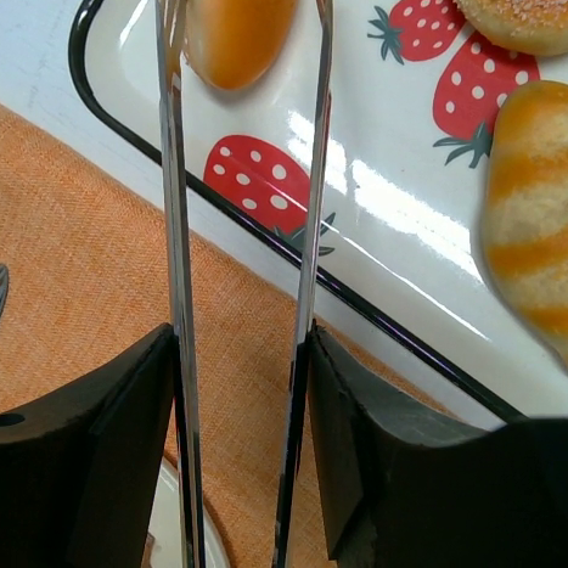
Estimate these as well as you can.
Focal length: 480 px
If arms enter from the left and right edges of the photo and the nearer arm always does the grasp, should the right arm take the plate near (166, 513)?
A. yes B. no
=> B.
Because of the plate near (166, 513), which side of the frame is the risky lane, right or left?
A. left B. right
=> A.
